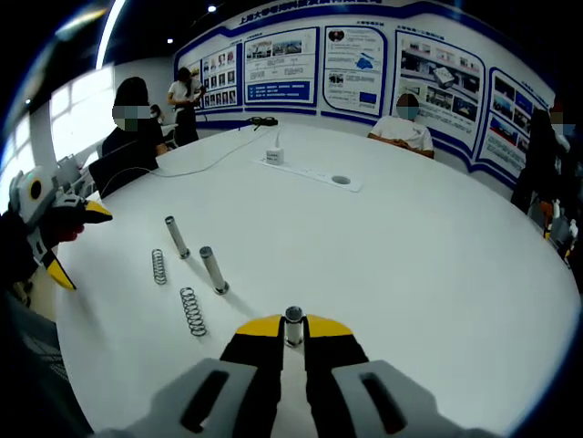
How far from the camera would you say the spot at (234, 143) is (cm)? Number only. 63.3
Is the camera more than 30 cm away from the spot at (186, 167)? True or false? true
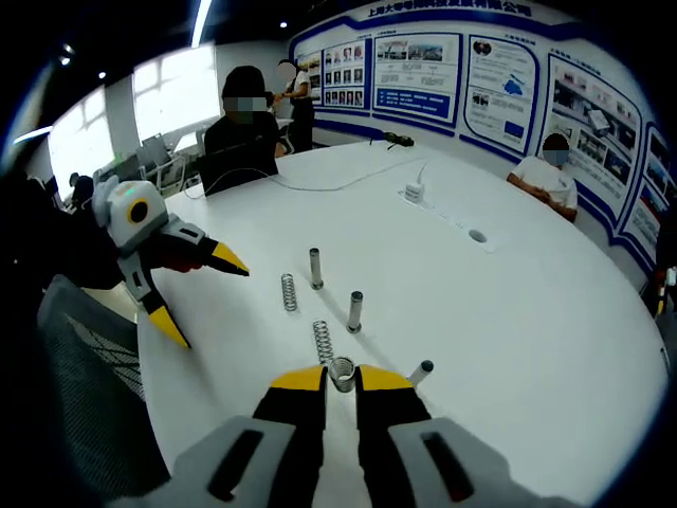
How far from the camera would you say the spot at (230, 236) is (cm)? Number only. 37.5
Is the camera more than 400 cm away from the spot at (172, 168)? True or false? false
